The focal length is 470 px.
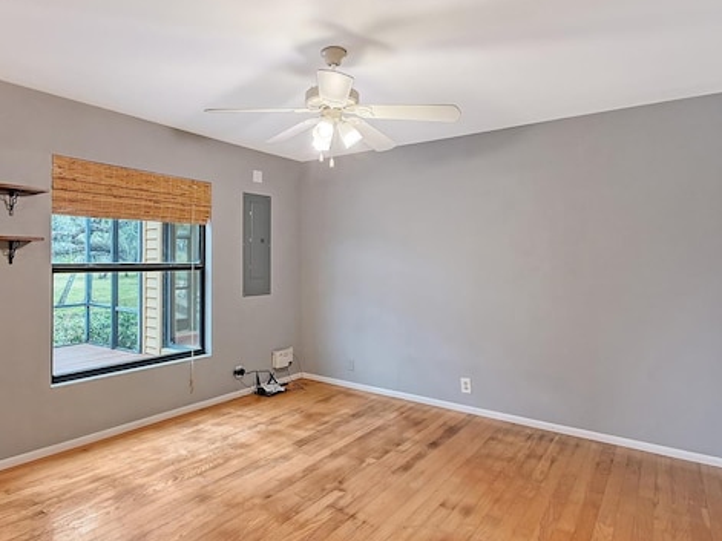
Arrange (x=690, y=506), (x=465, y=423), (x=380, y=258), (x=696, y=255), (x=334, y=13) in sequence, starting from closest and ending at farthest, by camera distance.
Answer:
(x=334, y=13) → (x=690, y=506) → (x=696, y=255) → (x=465, y=423) → (x=380, y=258)

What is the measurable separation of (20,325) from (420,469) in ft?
9.25

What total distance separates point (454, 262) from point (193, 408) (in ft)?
8.86

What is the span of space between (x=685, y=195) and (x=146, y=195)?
400 cm

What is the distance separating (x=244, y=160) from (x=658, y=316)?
3731 millimetres

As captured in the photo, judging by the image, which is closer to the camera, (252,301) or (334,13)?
(334,13)

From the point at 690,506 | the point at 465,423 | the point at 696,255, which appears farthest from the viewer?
the point at 465,423

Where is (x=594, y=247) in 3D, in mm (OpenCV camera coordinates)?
(1758, -180, 3737)

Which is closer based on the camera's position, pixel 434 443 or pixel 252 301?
pixel 434 443

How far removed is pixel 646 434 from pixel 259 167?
400cm

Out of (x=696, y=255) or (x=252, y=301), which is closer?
(x=696, y=255)

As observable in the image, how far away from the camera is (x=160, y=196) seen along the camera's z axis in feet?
12.4

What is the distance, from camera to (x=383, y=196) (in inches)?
186

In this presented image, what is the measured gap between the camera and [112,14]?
6.75ft

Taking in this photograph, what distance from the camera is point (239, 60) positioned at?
2.57 meters

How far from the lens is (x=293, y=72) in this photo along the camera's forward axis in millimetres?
2762

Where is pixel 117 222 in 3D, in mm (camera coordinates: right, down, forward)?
(-2001, -391, 3648)

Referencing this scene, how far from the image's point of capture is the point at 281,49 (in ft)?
8.07

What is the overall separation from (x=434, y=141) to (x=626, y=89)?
1602 millimetres

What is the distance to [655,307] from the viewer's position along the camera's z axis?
3.54m

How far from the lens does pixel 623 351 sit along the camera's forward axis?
3647 mm

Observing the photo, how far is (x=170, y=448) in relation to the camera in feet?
10.7

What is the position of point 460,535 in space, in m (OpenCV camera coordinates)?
(0.49, 1.32, 2.42)
